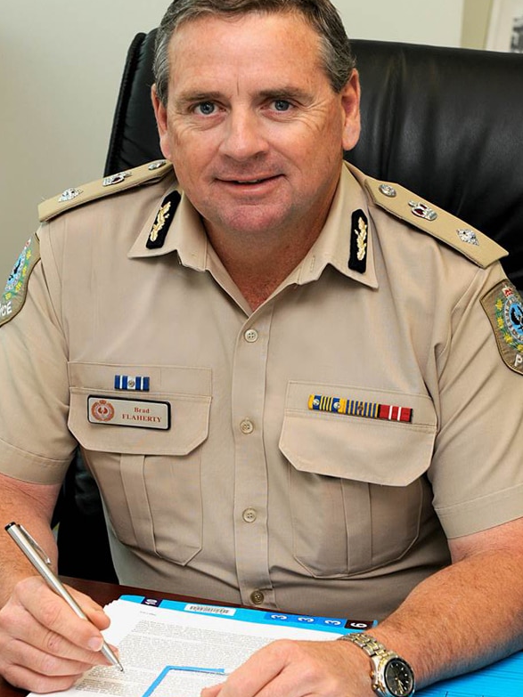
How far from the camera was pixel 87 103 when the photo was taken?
2.68 meters

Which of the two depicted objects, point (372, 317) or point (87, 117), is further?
point (87, 117)

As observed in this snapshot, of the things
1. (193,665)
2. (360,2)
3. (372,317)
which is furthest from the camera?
(360,2)

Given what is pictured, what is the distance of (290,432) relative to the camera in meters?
1.42

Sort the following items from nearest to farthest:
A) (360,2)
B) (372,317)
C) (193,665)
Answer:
(193,665), (372,317), (360,2)

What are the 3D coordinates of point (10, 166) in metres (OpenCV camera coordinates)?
(-0.65, -0.47, 2.78)

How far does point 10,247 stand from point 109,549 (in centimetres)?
129

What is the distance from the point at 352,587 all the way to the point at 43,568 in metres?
0.53

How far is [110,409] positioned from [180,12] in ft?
1.76

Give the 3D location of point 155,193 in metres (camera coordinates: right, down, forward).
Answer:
(-0.16, -0.23, 1.59)

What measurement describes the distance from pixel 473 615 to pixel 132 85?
3.32 feet

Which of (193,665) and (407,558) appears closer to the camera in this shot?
(193,665)

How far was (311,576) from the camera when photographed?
1452 millimetres

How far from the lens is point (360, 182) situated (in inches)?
61.3

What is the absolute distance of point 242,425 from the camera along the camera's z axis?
4.71 ft

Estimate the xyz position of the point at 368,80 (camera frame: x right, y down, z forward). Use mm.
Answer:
(165, -415, 1660)

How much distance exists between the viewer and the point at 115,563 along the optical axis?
162cm

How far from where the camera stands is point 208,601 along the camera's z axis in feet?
4.05

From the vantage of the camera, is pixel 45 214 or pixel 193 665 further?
pixel 45 214

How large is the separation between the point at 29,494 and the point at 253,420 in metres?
0.33

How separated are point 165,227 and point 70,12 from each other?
52.3 inches

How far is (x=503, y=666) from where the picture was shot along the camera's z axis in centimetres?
114

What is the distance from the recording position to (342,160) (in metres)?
1.50
